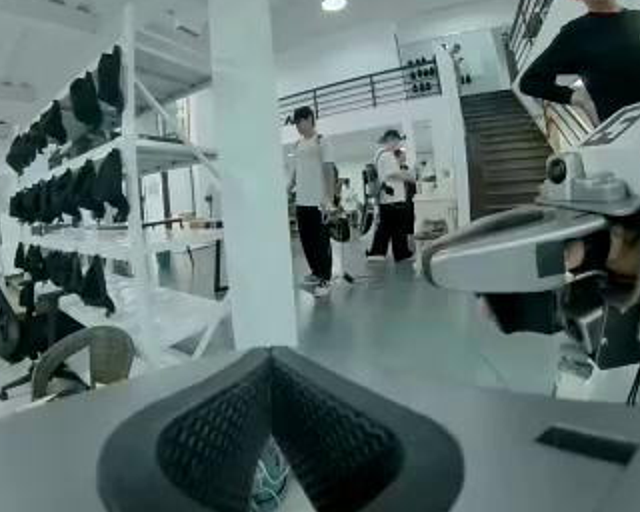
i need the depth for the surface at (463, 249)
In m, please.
0.166

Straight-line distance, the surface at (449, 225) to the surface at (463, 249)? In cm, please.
333.3

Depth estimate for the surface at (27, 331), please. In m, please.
1.298

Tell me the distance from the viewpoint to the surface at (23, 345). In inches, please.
49.1

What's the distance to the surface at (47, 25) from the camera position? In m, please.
1.260

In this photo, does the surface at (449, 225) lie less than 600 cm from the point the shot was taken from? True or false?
true

